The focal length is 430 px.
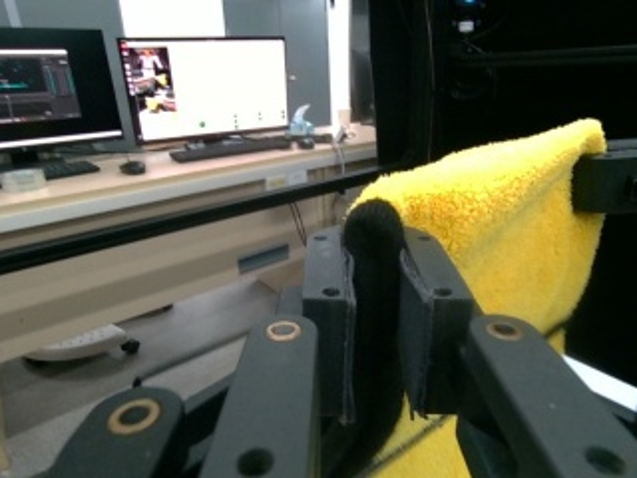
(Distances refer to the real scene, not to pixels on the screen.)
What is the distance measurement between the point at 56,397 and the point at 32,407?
0.236 feet

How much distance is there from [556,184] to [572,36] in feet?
4.033

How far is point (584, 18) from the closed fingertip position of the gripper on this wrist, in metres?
1.318

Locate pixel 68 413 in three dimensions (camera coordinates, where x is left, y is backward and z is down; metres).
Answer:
(0.824, -1.426, 0.575)

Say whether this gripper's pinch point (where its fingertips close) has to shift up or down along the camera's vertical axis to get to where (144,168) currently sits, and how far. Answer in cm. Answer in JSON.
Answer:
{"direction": "up", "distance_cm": 22.6}

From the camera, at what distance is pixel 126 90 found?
4.892 ft

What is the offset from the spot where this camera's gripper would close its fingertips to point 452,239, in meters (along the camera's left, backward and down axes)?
(-0.026, -0.006, -0.007)

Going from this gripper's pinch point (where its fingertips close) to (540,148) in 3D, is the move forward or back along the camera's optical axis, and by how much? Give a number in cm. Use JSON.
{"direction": "forward", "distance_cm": 4.3}

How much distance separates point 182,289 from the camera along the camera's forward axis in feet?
4.697

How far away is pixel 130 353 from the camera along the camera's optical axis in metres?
1.694

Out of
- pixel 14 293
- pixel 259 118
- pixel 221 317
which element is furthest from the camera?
pixel 221 317

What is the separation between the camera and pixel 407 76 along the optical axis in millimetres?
1361

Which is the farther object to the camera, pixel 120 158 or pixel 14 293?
pixel 120 158

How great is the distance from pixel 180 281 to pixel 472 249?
1.391 meters

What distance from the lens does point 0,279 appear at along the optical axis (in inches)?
44.18

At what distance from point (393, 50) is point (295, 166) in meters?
0.484

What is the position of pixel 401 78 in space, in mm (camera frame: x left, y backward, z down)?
(-260, -1357, -505)

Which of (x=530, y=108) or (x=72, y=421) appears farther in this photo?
(x=72, y=421)

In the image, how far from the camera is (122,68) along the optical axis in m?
1.461

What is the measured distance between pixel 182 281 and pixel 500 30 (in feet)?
4.135

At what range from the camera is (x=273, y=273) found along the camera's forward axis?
2071mm

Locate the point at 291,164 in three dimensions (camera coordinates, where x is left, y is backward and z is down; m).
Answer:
(0.092, -1.487, -0.256)

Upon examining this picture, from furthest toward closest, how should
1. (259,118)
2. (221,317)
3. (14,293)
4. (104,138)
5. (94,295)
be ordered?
(221,317)
(259,118)
(104,138)
(94,295)
(14,293)

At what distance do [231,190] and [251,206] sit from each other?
12.94 inches

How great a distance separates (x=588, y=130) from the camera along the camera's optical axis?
0.168 meters

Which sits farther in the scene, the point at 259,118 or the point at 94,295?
the point at 259,118

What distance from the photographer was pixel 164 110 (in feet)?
5.137
